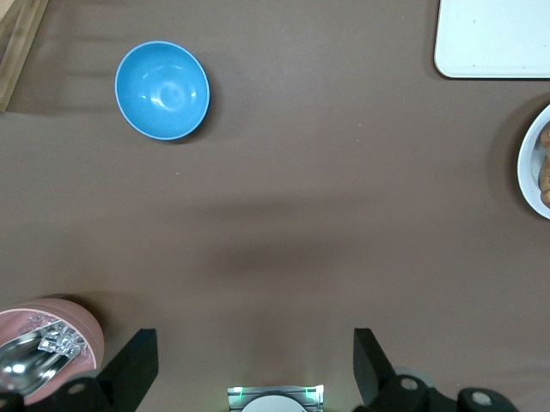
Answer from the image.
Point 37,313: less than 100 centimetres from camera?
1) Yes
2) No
1
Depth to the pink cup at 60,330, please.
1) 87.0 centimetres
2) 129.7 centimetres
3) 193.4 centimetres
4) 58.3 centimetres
4
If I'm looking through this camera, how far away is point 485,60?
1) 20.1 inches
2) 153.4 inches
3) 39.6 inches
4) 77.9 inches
1
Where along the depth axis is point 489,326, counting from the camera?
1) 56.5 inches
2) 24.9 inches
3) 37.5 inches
2
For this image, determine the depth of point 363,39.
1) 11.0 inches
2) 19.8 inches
2
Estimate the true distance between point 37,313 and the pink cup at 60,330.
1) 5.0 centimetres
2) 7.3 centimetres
1
